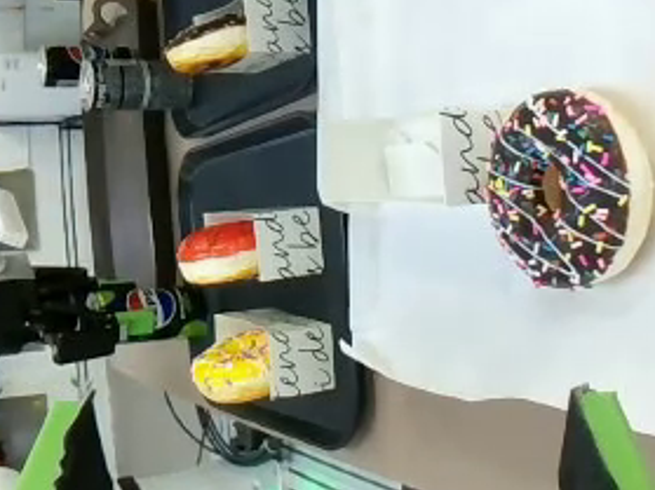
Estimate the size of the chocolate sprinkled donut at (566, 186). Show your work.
True size: about 9.1 cm
Edge pixels: (566, 90), (566, 287)
Size in the image = 287 - 90 = 197 px
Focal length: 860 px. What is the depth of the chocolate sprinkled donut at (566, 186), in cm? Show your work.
Distance = focal length * true size / size in the image = 860 * 9.1 / 197 = 39.7 cm
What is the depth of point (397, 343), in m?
0.528
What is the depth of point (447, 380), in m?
0.493
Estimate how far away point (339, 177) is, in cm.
51.5
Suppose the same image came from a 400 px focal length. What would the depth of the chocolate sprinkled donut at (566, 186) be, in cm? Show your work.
Distance = focal length * true size / size in the image = 400 * 9.1 / 197 = 18.5 cm
